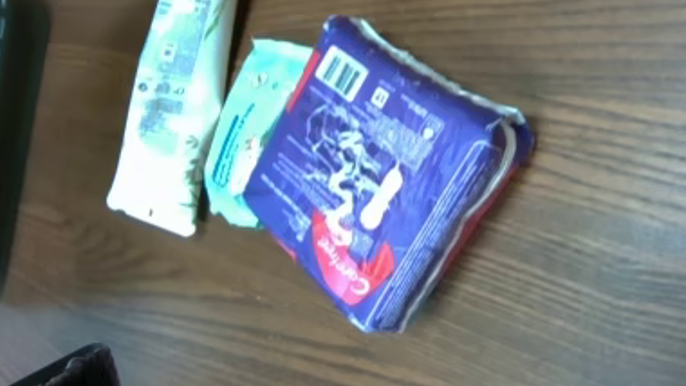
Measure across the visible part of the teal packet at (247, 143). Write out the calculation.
True size ≈ 12.4 cm
Opposite edges: (225, 216), (278, 42)
Apparent size = sqrt((278 - 225)^2 + (216 - 42)^2) = 182 px
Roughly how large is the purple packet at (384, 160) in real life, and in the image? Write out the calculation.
True size ≈ 12.3 cm
Opposite edges: (316, 279), (436, 73)
Apparent size = sqrt((436 - 316)^2 + (279 - 73)^2) = 238 px
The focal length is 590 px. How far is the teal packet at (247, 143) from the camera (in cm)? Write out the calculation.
Depth = focal length * true size / apparent size = 590 * 12.4 / 182 = 40.2 cm
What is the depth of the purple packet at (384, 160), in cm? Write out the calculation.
Depth = focal length * true size / apparent size = 590 * 12.3 / 238 = 30.5 cm
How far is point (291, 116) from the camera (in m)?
0.331
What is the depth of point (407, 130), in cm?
28.4
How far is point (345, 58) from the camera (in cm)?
31.3
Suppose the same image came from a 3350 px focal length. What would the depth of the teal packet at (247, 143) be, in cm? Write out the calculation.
Depth = focal length * true size / apparent size = 3350 * 12.4 / 182 = 228.2 cm
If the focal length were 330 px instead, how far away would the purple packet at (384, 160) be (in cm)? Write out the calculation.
Depth = focal length * true size / apparent size = 330 * 12.3 / 238 = 17.1 cm
